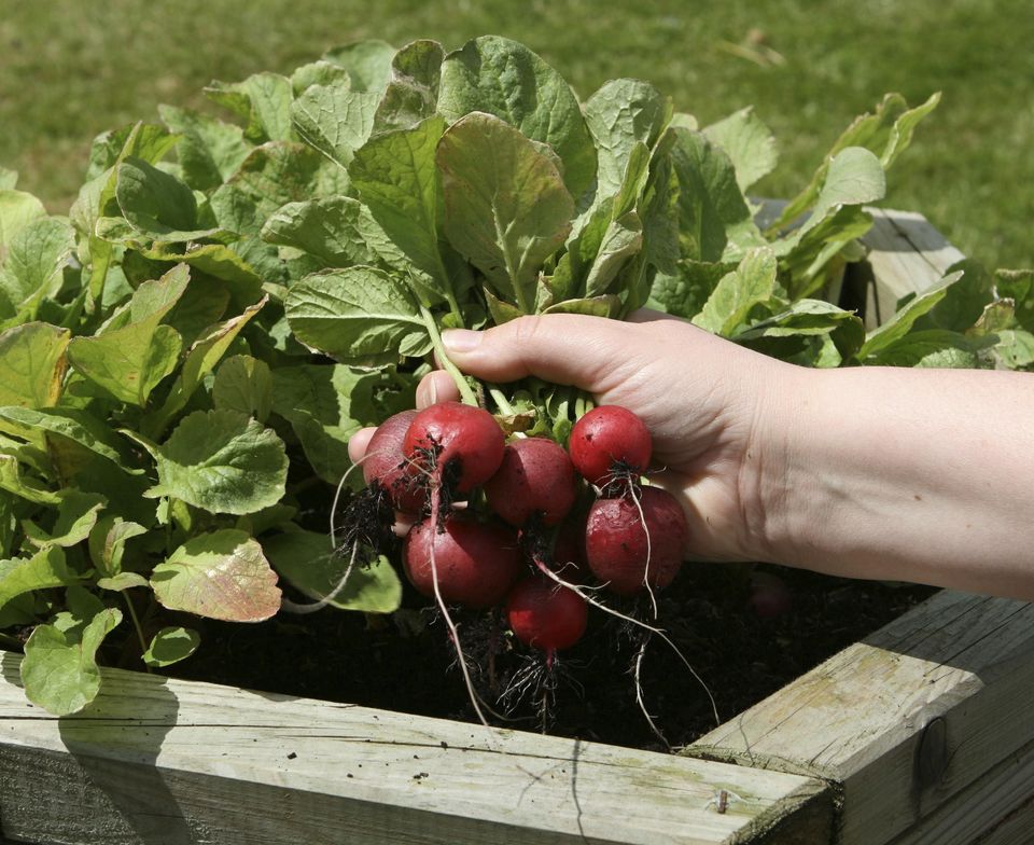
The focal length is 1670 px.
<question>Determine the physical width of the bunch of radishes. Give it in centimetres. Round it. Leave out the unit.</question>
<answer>11</answer>
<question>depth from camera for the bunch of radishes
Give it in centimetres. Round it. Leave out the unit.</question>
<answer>58</answer>
